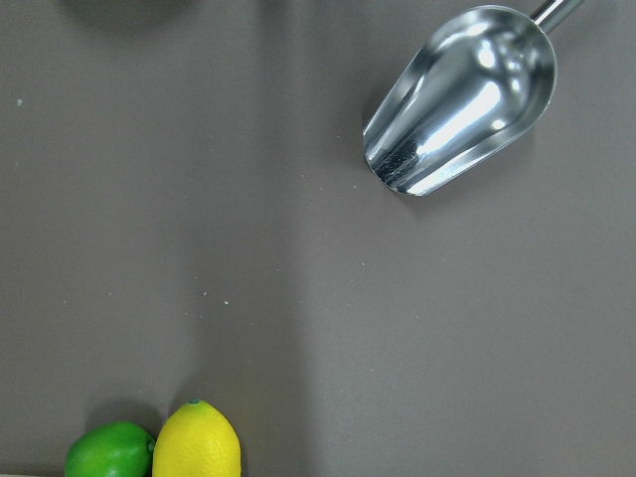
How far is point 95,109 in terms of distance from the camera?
1.266 ft

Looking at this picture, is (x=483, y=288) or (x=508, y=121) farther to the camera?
(x=483, y=288)

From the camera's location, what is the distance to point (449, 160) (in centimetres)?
34.3

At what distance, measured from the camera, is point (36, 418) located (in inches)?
15.67

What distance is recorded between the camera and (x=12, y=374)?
39.9 centimetres

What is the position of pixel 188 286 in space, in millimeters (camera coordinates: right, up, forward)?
(-109, -42, 384)

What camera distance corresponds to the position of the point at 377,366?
37.3cm

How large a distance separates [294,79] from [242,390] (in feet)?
0.851

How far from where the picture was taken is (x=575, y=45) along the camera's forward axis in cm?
35.5

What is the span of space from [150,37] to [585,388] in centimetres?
45.2

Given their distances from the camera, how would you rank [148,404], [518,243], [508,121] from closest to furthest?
1. [508,121]
2. [518,243]
3. [148,404]

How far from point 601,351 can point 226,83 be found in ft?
1.206

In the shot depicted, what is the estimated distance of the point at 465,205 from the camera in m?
0.364

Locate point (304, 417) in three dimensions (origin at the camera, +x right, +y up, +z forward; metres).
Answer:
(-0.012, -0.149, 0.379)

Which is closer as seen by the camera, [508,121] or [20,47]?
[508,121]

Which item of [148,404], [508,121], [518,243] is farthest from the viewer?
[148,404]

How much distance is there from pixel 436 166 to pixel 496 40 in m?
0.099

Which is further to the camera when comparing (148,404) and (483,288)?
(148,404)

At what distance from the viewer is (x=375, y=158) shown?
359mm

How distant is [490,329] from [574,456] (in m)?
0.121

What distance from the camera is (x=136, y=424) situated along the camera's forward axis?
390 millimetres

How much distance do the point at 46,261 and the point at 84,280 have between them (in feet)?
0.125

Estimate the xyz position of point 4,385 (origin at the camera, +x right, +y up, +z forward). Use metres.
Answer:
(-0.275, -0.129, 0.399)
